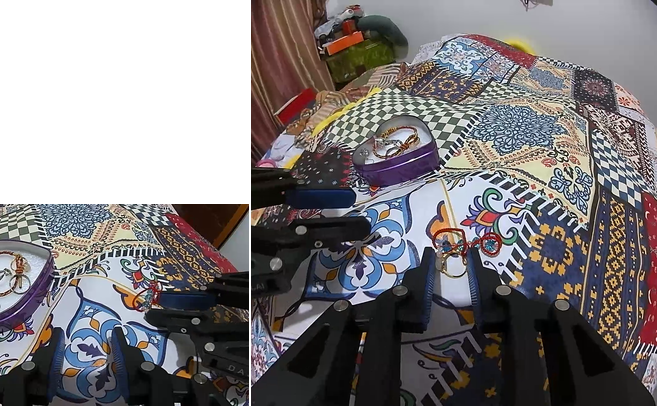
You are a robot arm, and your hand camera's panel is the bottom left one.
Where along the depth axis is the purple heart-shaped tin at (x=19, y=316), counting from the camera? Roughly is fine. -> about 14 cm
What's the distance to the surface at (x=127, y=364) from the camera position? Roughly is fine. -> about 8 cm
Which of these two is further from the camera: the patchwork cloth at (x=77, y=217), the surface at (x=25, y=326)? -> the patchwork cloth at (x=77, y=217)
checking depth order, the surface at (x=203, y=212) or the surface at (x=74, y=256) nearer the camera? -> the surface at (x=74, y=256)
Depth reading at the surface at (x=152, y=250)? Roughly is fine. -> about 23 cm
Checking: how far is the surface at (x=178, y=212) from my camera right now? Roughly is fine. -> about 190 cm
